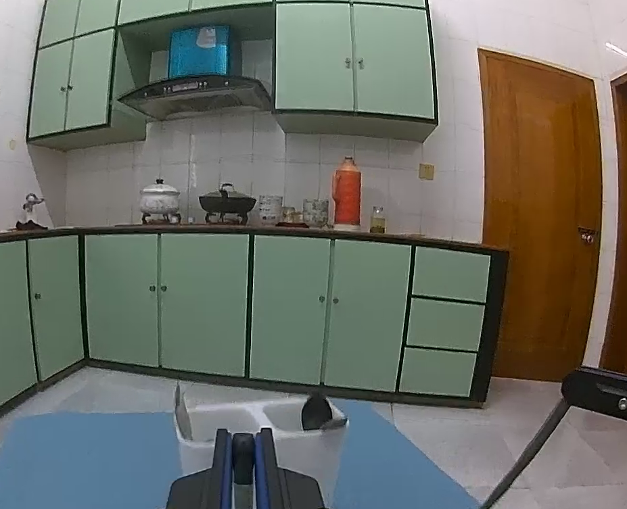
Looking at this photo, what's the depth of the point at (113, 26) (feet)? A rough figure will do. 6 ft
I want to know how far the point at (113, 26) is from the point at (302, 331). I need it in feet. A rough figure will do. 7 ft
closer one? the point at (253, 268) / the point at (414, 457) The point at (414, 457)
